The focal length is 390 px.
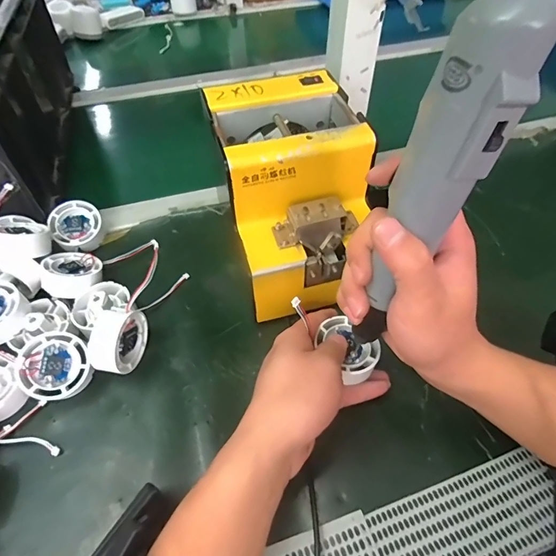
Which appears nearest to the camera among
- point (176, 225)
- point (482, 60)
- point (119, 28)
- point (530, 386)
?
point (482, 60)

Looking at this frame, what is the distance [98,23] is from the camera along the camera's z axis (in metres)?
0.838

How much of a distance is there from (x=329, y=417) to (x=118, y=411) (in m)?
0.189

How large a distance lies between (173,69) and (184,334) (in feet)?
3.489

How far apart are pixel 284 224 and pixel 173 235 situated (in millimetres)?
168

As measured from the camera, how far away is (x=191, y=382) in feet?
1.091

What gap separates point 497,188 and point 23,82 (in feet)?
1.957

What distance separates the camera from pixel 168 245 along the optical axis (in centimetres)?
43.7

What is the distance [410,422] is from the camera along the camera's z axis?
0.311m

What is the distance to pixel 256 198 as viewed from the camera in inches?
12.74

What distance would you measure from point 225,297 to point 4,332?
196 millimetres

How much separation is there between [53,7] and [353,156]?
0.878m

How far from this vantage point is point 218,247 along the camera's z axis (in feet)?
1.397

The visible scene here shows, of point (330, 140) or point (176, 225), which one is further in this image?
point (176, 225)

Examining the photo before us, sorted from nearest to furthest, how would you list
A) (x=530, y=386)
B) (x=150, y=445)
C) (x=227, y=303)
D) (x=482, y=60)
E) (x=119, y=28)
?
(x=482, y=60), (x=530, y=386), (x=150, y=445), (x=227, y=303), (x=119, y=28)

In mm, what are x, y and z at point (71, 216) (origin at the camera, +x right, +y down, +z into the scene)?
(-229, -68, 430)

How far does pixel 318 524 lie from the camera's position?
0.876 feet

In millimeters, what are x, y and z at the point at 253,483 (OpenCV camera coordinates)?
(-14, 117, 220)

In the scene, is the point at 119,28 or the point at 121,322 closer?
the point at 121,322

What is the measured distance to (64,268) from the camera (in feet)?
1.257

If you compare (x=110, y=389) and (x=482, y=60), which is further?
(x=110, y=389)

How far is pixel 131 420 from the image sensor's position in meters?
0.320

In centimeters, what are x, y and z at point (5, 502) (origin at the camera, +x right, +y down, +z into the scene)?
(-19.8, 16.3, 28.2)
